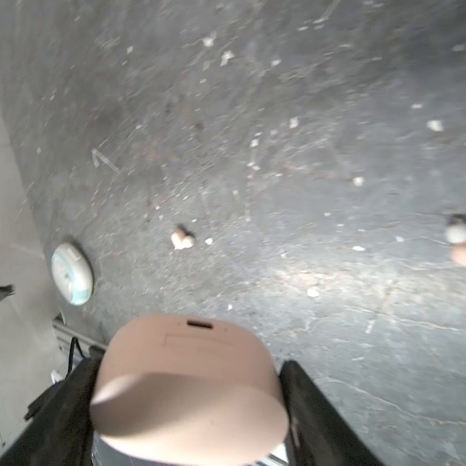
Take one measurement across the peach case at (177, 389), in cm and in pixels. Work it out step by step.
Physical span ≈ 5.3 cm
Opposite edges: (96, 380), (284, 403)
Apparent span = √((284 - 96)² + (403 - 380)²) = 189 px
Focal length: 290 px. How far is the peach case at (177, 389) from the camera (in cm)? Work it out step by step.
Depth = focal length × physical span / apparent span = 290 × 5.3 / 189 = 8.1 cm
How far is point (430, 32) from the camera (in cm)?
16.3
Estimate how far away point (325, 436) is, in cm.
6.7
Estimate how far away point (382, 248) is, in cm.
20.5
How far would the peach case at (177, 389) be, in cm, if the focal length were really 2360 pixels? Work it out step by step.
Depth = focal length × physical span / apparent span = 2360 × 5.3 / 189 = 66.2 cm
